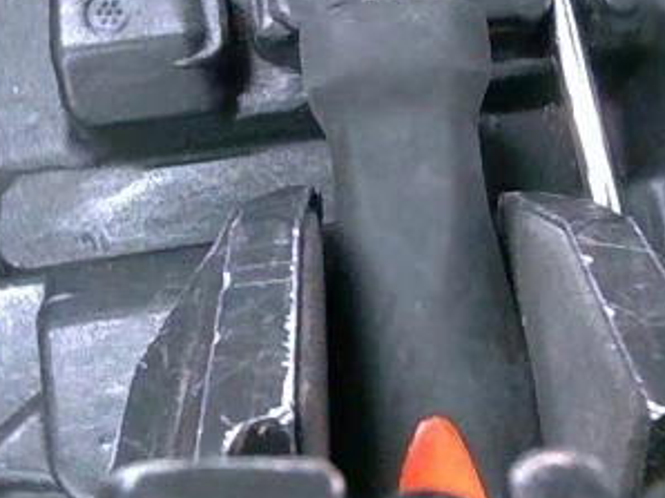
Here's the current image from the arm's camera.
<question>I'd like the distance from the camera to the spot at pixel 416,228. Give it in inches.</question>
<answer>3.5 in</answer>
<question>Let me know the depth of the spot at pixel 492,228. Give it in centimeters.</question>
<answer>9.1 cm</answer>
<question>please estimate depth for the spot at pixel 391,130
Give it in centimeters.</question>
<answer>9.0 cm</answer>
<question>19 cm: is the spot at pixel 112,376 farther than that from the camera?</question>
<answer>no</answer>
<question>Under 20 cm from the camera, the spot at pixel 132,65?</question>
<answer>yes</answer>
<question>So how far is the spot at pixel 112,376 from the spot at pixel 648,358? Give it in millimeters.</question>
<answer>60 mm</answer>
